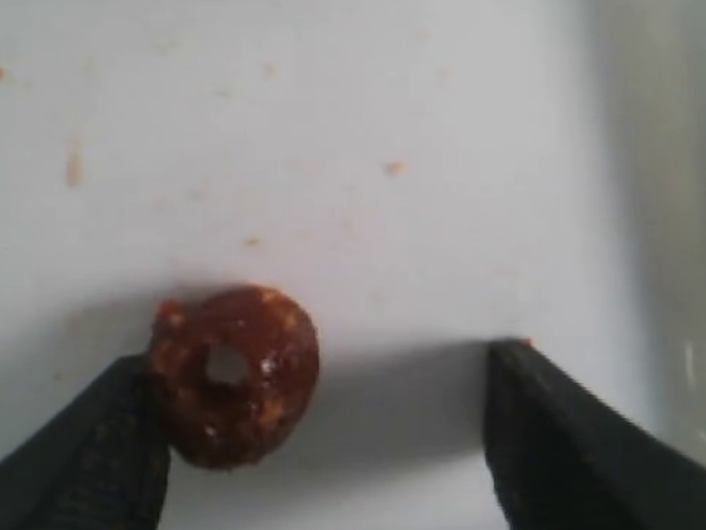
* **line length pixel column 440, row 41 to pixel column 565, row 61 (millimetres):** 18
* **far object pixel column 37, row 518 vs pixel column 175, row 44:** pixel column 175, row 44
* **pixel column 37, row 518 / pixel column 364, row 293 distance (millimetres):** 61
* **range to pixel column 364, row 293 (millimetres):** 120
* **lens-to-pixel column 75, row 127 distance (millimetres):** 109
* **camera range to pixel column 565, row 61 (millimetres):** 104
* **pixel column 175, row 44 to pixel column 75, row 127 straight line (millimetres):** 21
